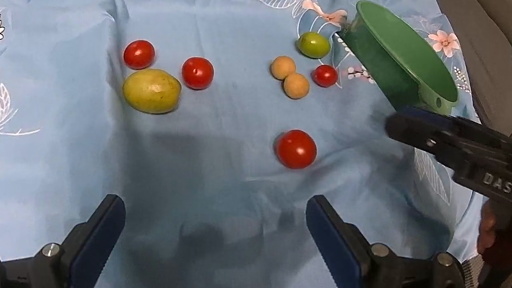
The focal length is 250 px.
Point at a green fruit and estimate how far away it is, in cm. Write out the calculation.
Location: (148, 90)
Edges: (122, 86), (179, 95)
Size in pixels = sqrt((179 - 122)**2 + (95 - 86)**2) = 58 px
True size ~ 4.4 cm
Distance = focal length * true size / size in pixels = 250 * 4.4 / 58 = 19.0 cm
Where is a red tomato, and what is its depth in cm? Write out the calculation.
Location: (294, 147)
Edges: (287, 132), (305, 167)
Size in pixels = sqrt((305 - 287)**2 + (167 - 132)**2) = 39 px
True size ~ 3.1 cm
Distance = focal length * true size / size in pixels = 250 * 3.1 / 39 = 19.9 cm
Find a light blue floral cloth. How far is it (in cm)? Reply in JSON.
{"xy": [15, 129], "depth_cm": 15.6}
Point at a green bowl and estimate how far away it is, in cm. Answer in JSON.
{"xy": [408, 71], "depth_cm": 21.2}
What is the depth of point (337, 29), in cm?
29.8
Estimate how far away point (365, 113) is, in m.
0.240
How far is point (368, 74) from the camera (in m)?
0.254
